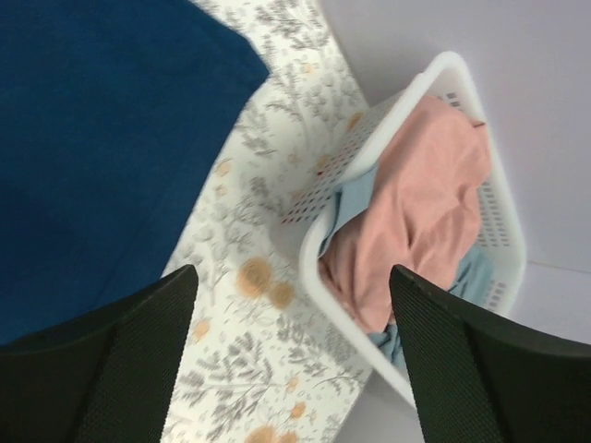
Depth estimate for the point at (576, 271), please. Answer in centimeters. 46.5 centimeters
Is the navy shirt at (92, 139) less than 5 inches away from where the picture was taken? no
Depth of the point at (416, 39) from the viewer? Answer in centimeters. 34.8 centimeters
